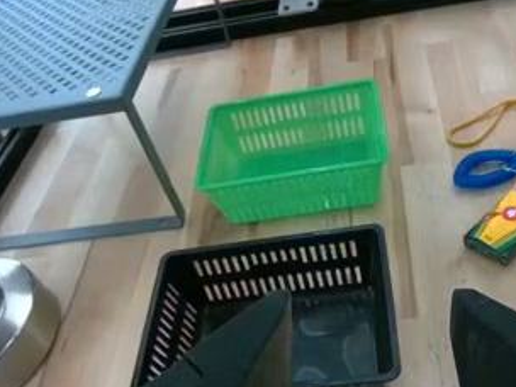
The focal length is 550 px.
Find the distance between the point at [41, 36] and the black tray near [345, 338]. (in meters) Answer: 0.37 m
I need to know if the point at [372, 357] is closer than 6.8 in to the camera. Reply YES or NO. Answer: NO
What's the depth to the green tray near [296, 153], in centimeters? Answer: 52 cm
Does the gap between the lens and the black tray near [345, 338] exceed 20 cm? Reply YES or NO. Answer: YES
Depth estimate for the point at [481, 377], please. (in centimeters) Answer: 9 cm
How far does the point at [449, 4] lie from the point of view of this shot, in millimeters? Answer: 655 mm
